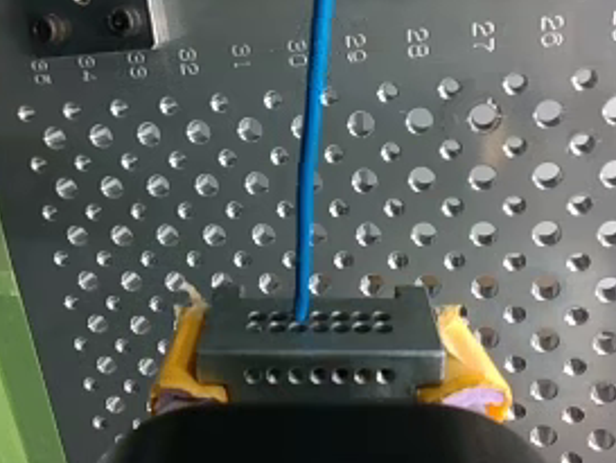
Question: Which object lies further away from the lens, point (16, 190) or point (574, 281)?
Answer: point (16, 190)

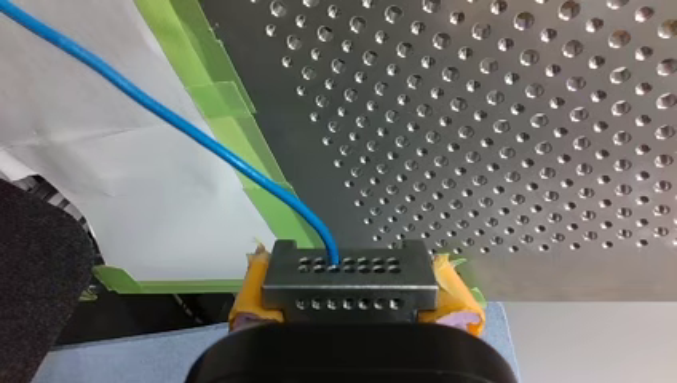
Question: Which object lies further away from the lens, point (280, 216) or the perforated table at (518, 120)?
Answer: point (280, 216)

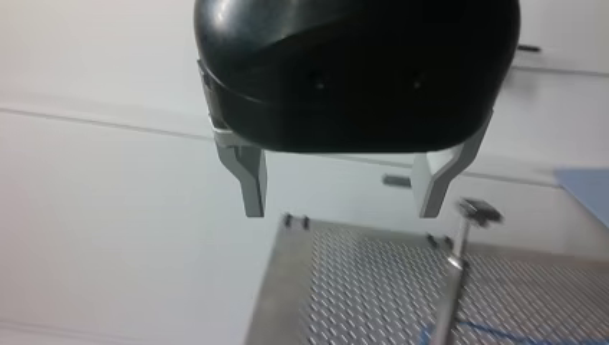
Question: Which object lies further away from the lens, the upright post at (453, 286) or point (371, 219)?
Answer: point (371, 219)

